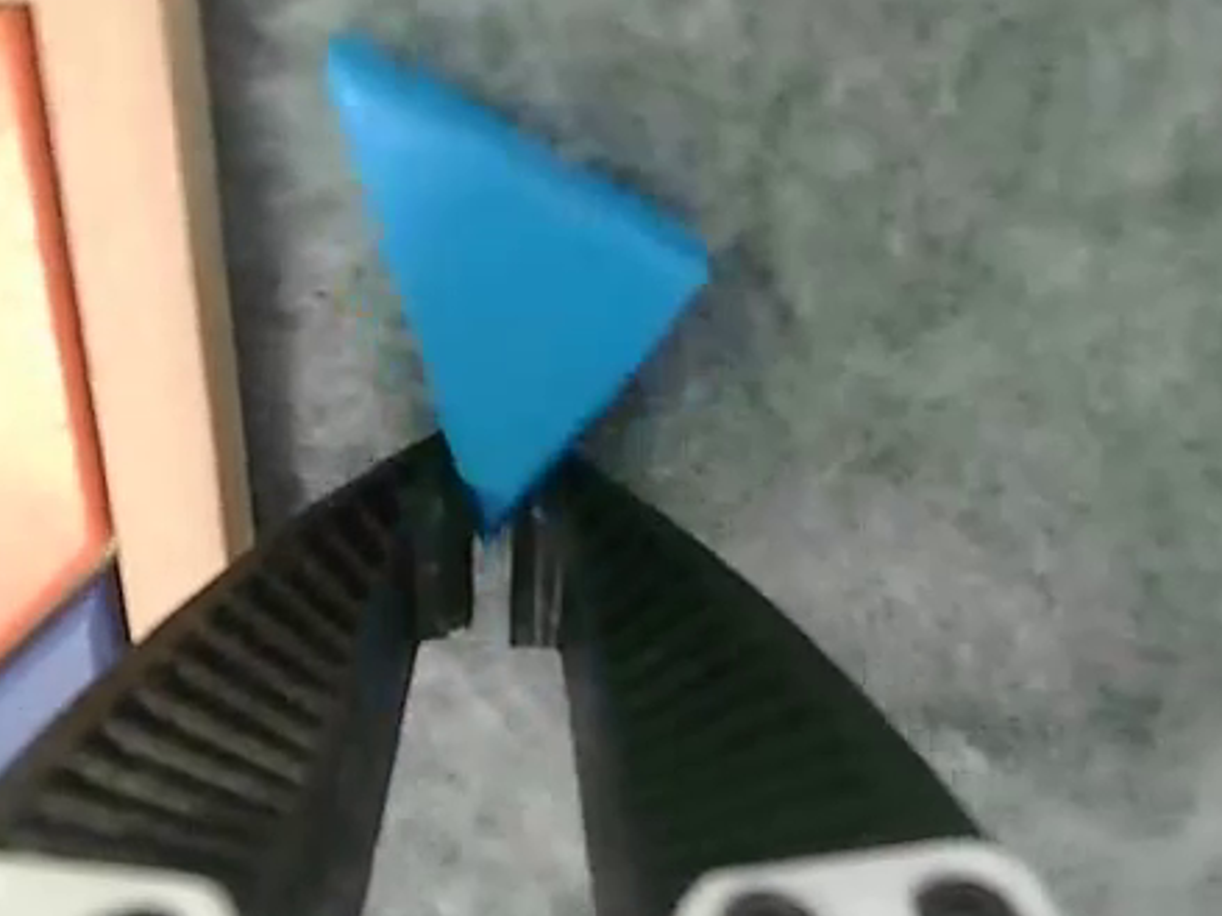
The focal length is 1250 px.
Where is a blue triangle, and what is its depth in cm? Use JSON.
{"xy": [510, 288], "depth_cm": 10.4}
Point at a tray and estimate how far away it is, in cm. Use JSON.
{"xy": [176, 174], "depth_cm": 10.0}
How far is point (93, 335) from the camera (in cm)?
10.6
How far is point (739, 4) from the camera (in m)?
0.10
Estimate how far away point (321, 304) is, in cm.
11.3
